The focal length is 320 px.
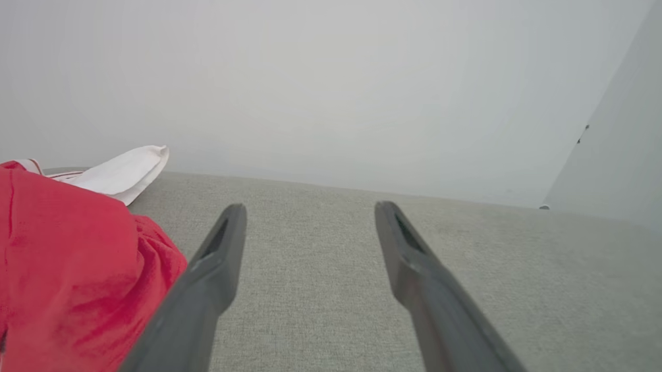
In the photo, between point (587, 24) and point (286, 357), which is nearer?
point (286, 357)

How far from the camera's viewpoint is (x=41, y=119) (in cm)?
49.4

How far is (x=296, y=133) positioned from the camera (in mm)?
589

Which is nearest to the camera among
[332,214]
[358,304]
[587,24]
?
[358,304]

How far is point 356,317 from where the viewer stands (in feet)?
0.880

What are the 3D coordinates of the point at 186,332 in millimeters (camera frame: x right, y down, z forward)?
(-29, 29, 64)

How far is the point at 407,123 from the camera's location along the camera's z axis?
2.030 ft

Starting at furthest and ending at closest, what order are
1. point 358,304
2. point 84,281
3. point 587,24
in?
point 587,24 > point 358,304 > point 84,281

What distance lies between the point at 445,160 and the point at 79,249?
0.622m

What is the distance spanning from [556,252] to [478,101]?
33.0 cm

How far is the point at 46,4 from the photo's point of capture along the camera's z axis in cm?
41.5

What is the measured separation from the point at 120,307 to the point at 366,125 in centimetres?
48.1

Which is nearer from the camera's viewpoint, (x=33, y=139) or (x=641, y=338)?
(x=641, y=338)

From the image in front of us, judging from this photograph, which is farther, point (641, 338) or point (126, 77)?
point (126, 77)

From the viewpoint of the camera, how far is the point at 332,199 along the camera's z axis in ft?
1.376

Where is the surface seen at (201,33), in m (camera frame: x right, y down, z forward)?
(-0.200, -0.236, 0.477)

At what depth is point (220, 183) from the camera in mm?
425

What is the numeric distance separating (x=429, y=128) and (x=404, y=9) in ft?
0.731

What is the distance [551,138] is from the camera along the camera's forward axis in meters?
0.697

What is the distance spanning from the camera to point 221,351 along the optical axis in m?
0.227

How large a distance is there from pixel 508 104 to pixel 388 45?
27.7 cm

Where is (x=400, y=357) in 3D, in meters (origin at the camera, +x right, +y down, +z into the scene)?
(0.051, 0.125, 0.247)

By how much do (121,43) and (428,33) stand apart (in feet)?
1.621
